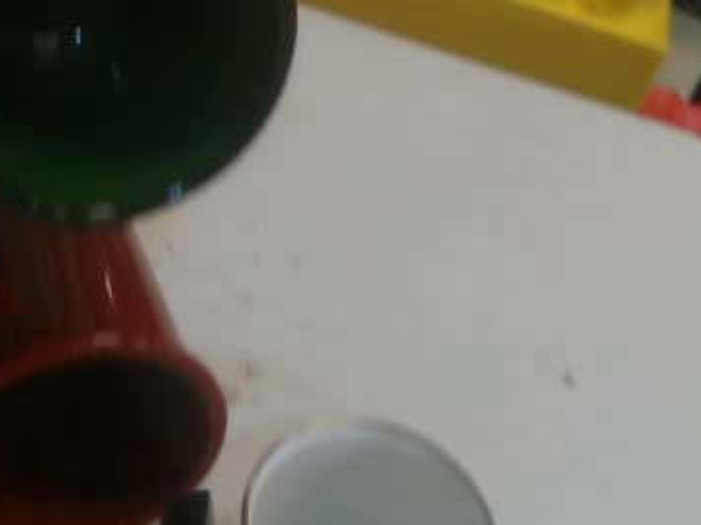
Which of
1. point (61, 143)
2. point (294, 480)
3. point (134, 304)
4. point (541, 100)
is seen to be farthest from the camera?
point (541, 100)

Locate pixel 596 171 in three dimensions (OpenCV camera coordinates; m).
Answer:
(0.137, -0.051, 0.685)

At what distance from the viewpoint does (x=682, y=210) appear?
2.228 ft

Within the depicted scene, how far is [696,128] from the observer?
1.153m

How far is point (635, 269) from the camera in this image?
63.3 cm

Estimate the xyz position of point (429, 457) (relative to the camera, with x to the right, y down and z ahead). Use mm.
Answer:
(27, 67, 407)

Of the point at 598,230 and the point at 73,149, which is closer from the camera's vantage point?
the point at 73,149

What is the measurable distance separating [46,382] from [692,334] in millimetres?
334

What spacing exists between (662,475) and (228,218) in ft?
0.762

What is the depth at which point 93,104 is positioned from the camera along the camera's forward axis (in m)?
0.304

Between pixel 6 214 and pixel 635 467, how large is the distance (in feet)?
1.027

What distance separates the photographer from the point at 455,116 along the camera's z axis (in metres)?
0.687

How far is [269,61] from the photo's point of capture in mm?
287

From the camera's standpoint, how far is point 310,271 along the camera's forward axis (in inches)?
22.31

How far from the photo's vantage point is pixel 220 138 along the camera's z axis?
0.296 m

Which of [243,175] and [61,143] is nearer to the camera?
[61,143]

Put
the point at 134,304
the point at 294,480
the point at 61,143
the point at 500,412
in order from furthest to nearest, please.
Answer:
the point at 500,412 > the point at 294,480 > the point at 134,304 > the point at 61,143

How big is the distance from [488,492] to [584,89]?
0.611 meters

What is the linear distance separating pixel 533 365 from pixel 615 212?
13.8 centimetres

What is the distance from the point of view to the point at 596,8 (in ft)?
3.328

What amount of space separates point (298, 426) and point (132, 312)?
17.0 centimetres

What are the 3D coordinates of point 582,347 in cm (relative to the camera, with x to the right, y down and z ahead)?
(11.1, 4.1, 57.9)

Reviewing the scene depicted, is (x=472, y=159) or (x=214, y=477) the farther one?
(x=472, y=159)
